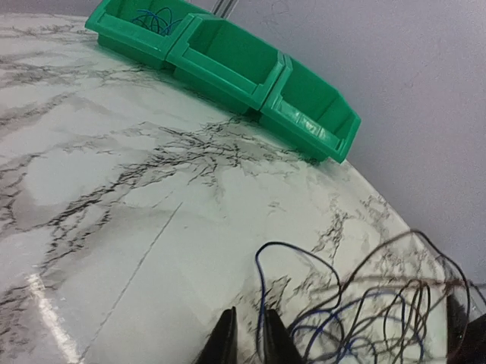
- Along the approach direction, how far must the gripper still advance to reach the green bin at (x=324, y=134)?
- The green bin at (x=324, y=134) is 23.1 cm ahead.
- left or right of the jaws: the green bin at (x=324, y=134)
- I'd say right.
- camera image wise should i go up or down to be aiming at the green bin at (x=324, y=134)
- Up, toward the green bin at (x=324, y=134).
